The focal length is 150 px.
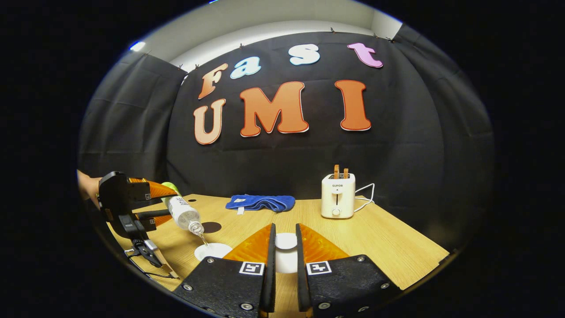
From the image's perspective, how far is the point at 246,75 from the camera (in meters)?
0.696

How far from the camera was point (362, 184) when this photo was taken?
1.912ft

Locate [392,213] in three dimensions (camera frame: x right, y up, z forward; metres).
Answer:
(0.548, -0.290, 0.508)

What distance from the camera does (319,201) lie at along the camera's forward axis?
64.8cm

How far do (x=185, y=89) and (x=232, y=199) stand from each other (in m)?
1.176

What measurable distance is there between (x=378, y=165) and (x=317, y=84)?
52.5 centimetres

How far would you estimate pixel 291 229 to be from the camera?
40.4 centimetres

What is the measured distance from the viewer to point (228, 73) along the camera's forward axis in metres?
0.739

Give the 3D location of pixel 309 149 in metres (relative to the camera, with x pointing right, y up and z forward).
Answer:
(0.118, 0.065, 0.638)

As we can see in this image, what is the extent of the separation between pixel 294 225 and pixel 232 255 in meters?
0.388

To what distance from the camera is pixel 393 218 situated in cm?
32.5

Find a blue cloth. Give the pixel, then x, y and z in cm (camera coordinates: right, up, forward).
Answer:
(260, 202), at (-10.3, -20.2, 60.6)

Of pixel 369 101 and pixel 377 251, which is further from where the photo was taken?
pixel 369 101

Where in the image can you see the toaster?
(337,196)

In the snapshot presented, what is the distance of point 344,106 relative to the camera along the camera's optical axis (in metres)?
0.547

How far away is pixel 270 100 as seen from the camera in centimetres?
66.3

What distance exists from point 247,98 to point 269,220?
699 mm

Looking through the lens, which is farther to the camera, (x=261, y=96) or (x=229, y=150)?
(x=229, y=150)

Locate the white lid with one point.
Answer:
(286, 241)

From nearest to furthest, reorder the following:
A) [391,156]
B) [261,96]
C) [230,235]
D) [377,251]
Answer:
[377,251], [230,235], [391,156], [261,96]
